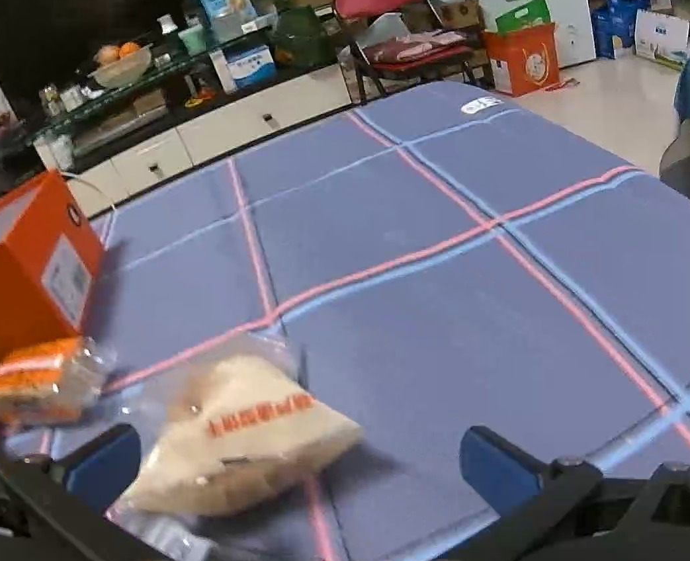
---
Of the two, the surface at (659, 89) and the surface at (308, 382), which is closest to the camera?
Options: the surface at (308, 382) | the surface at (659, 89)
the surface at (308, 382)
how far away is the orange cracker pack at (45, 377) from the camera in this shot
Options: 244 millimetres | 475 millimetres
244 millimetres
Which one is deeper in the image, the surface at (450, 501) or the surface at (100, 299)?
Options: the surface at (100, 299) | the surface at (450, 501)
the surface at (100, 299)
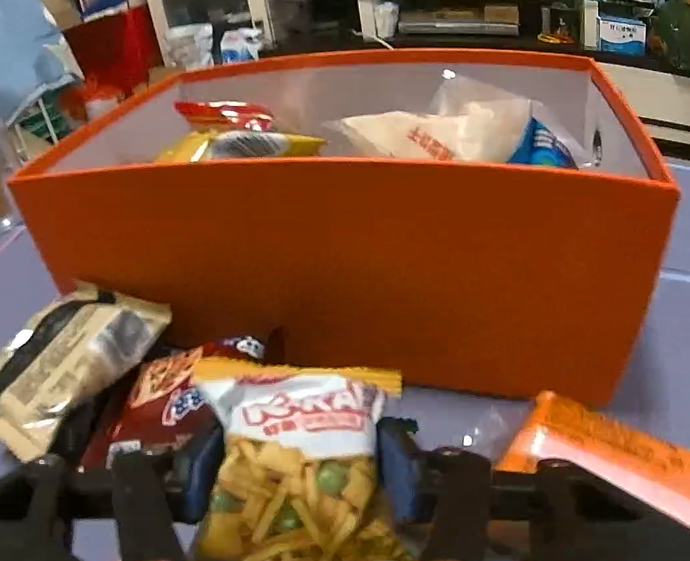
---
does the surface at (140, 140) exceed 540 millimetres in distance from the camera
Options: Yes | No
No
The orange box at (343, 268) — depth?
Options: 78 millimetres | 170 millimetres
170 millimetres
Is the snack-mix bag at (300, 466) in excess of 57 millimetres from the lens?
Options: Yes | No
Yes
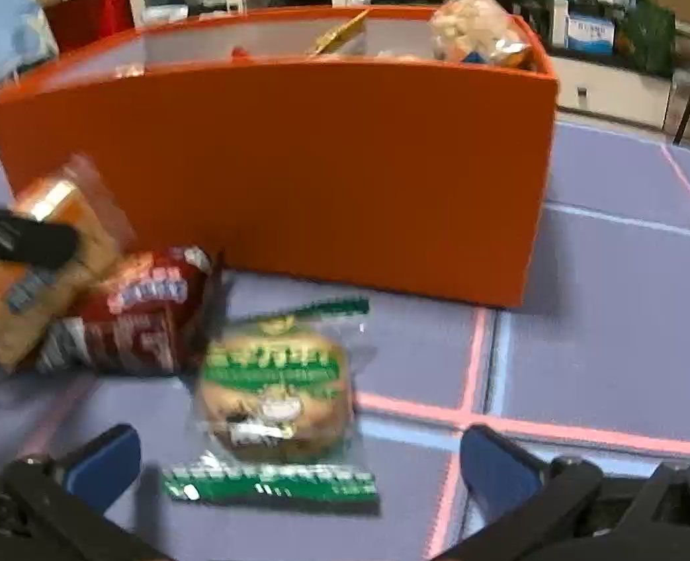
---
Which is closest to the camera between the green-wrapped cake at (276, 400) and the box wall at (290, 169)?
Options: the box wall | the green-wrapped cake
the green-wrapped cake
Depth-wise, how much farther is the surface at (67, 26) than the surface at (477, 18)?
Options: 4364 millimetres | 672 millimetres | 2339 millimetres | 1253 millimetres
1253 millimetres
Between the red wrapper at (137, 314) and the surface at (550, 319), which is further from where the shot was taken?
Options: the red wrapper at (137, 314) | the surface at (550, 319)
the surface at (550, 319)
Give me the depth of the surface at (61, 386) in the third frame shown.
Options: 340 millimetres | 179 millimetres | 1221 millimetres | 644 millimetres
179 millimetres
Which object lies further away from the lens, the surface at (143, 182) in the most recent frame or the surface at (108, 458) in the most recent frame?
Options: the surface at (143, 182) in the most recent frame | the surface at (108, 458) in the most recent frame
the surface at (143, 182) in the most recent frame
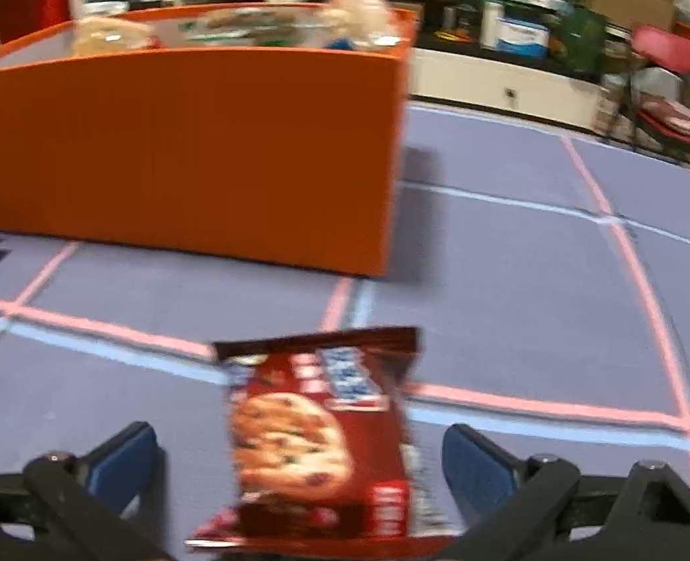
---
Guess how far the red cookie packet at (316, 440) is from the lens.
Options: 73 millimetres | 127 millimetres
127 millimetres
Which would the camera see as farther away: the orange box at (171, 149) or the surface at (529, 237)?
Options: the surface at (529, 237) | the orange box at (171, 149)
the surface at (529, 237)
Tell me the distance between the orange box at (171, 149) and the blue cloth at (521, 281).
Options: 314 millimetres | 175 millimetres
175 millimetres
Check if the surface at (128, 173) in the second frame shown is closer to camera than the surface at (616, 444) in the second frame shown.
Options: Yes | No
No
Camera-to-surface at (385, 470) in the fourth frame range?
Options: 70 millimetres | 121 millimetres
121 millimetres
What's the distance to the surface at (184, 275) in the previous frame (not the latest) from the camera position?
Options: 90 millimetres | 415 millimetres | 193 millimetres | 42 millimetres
193 millimetres
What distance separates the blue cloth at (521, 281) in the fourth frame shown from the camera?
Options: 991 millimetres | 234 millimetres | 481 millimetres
234 millimetres
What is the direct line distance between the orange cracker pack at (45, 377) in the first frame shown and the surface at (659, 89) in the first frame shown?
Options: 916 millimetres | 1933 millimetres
1933 millimetres
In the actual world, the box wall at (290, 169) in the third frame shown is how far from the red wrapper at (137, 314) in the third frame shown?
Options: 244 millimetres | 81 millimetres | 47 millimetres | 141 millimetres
81 millimetres
